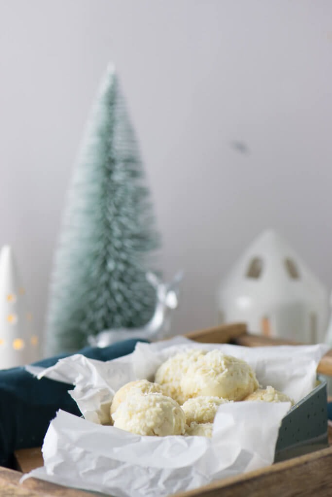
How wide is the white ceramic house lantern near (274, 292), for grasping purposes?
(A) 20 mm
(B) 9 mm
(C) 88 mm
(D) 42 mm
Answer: (C)
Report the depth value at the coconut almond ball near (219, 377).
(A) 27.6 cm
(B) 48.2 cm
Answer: (B)
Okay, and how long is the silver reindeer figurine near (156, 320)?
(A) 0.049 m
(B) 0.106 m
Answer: (B)
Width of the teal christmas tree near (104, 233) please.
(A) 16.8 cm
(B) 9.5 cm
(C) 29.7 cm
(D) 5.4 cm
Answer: (B)
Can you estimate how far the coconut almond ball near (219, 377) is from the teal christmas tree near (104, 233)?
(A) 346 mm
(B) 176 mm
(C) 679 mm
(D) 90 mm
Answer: (A)
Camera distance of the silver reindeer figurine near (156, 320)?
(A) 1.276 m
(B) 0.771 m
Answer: (B)
